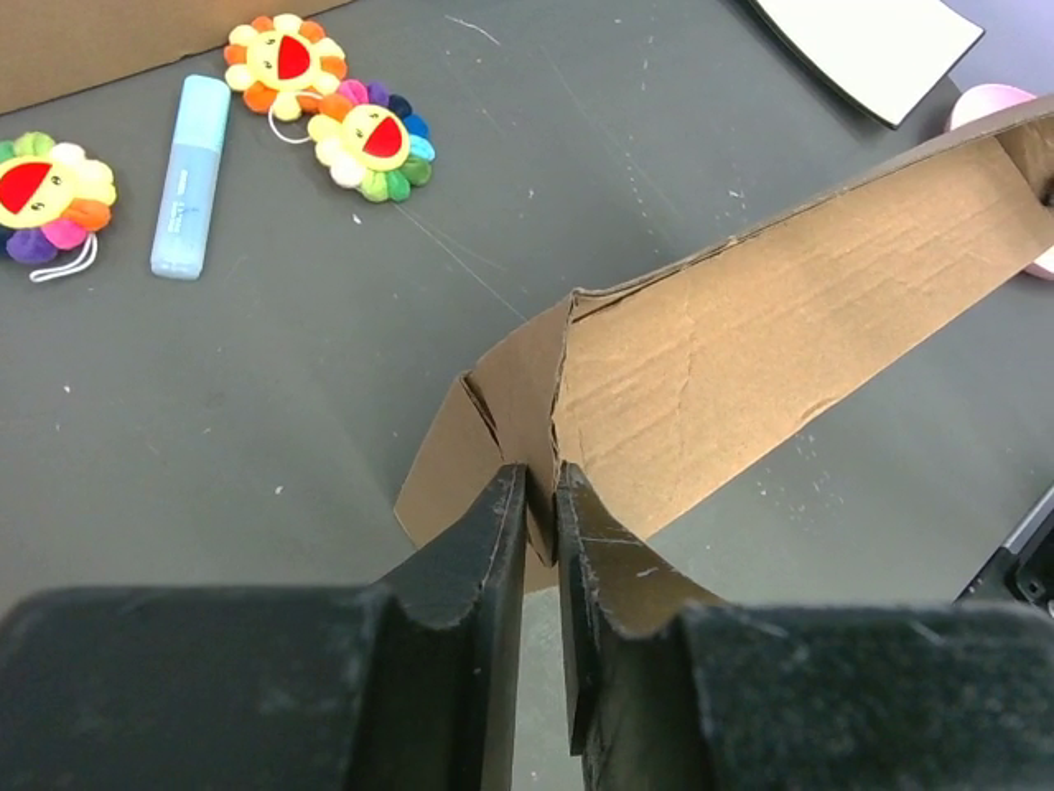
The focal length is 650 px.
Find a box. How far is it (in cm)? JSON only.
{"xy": [664, 379], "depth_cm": 18.5}
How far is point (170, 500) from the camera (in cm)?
29.8
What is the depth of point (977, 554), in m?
0.438
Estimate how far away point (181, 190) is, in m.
0.330
